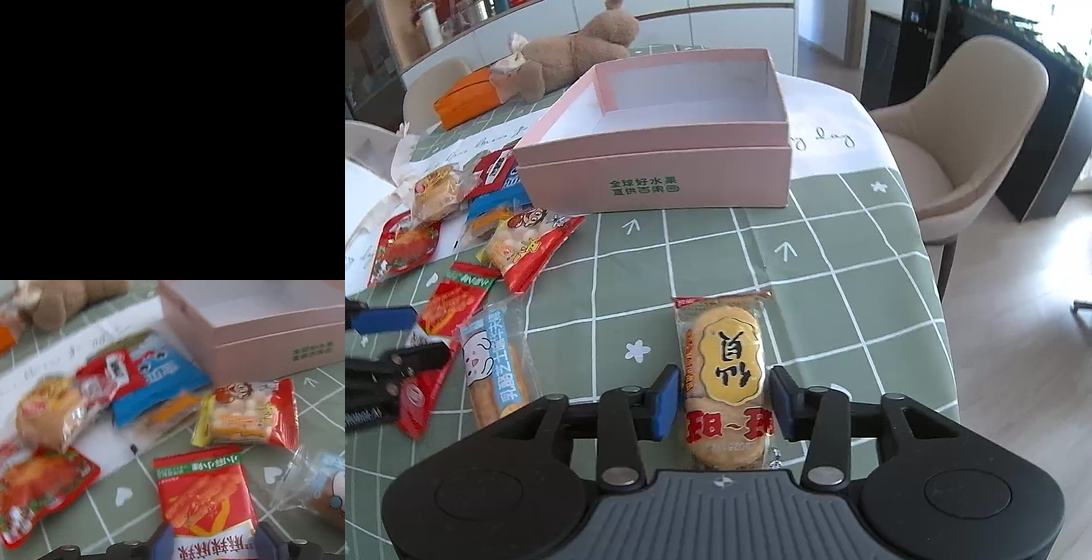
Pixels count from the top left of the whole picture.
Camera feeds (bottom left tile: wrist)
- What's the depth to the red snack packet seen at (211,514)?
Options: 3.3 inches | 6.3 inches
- 6.3 inches
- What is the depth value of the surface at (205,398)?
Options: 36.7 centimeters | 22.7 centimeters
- 22.7 centimeters
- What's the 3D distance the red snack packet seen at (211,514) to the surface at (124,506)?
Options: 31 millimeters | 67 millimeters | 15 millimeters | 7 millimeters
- 67 millimeters
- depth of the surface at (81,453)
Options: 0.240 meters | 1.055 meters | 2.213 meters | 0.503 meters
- 0.240 meters
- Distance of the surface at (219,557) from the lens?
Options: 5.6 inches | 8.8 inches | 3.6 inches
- 5.6 inches
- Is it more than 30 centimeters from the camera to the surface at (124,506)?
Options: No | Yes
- No
